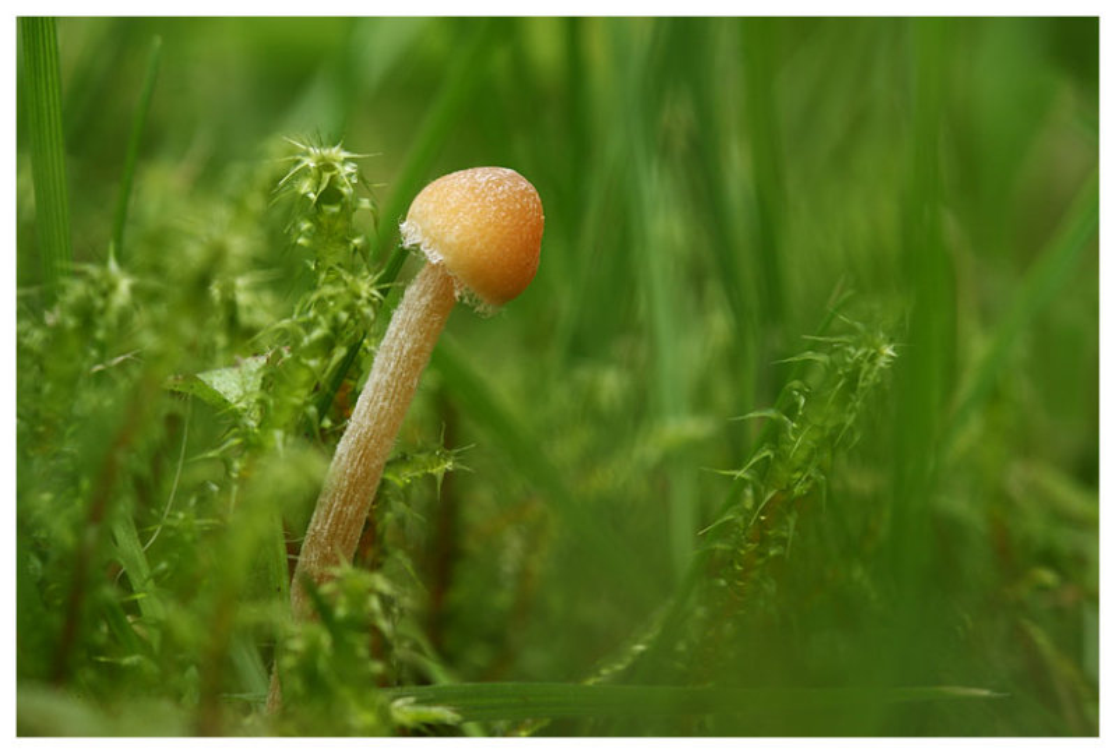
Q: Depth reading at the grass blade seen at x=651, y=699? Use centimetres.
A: ~10.0 cm.
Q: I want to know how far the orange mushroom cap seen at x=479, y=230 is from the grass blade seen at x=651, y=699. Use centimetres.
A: ~3.2 cm.
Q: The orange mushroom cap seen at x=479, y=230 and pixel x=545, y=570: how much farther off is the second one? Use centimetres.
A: ~5.0 cm.
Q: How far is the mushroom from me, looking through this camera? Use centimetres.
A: ~9.2 cm.
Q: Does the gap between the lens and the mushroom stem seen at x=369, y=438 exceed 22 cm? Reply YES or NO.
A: NO.
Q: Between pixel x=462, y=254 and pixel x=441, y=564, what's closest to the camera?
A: Pixel x=462, y=254.
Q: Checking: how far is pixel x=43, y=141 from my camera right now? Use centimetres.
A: ~10.8 cm.
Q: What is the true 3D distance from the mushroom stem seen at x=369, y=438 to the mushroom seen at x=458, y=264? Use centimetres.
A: ~1.2 cm.
